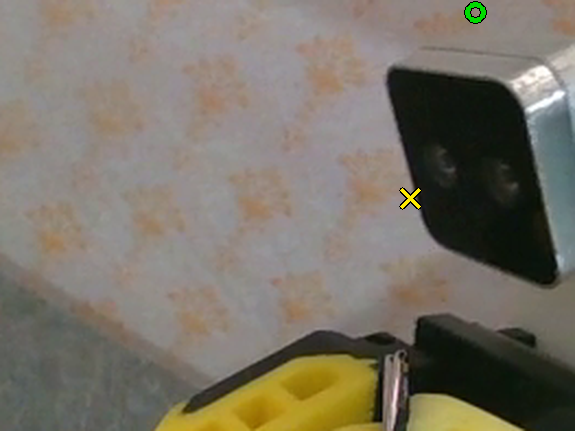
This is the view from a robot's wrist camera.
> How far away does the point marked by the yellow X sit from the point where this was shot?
Around 0.671 metres.
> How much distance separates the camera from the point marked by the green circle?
Roughly 0.607 metres.
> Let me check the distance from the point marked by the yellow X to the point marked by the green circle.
About 0.154 metres.
